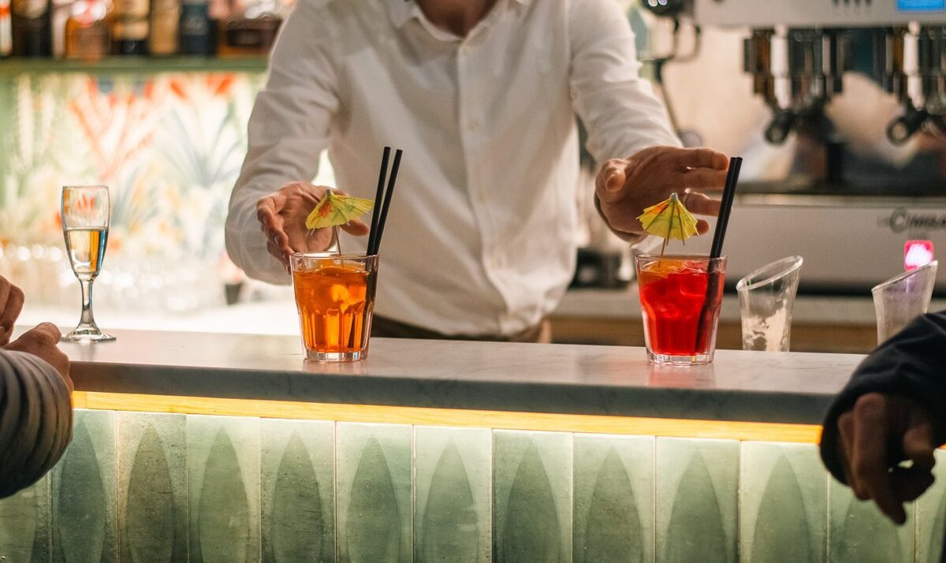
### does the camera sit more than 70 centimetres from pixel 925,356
Yes

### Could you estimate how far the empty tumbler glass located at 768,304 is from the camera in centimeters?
172 centimetres

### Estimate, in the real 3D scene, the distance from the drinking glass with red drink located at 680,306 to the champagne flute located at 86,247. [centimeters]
64 centimetres

